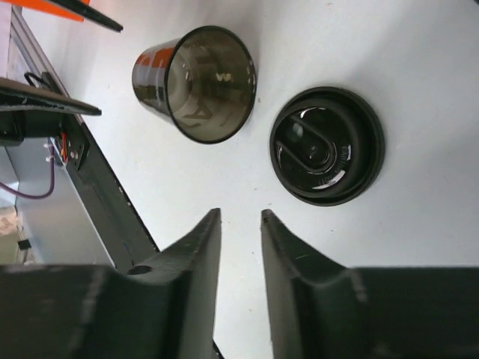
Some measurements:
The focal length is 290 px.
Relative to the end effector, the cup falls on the left.
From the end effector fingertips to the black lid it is 9 centimeters.
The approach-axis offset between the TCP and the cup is 17 centimeters.
